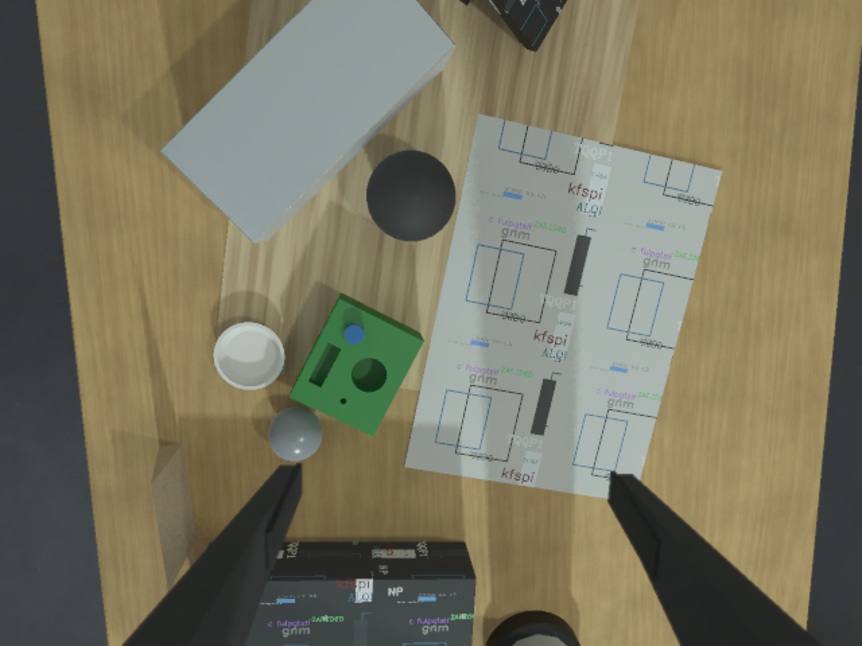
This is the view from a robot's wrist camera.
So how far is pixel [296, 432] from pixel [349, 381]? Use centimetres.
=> 5.6
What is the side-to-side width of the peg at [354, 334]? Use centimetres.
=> 1.5
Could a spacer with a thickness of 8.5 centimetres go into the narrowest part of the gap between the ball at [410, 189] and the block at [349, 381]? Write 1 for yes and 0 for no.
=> 0
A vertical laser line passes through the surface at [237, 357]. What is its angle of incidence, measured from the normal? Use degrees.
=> 0
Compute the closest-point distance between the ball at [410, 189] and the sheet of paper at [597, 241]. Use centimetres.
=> 2.0
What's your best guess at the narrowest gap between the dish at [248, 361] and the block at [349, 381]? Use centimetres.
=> 1.4
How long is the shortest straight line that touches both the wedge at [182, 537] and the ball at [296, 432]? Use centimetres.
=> 7.3
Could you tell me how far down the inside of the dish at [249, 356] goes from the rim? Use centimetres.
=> 0.9
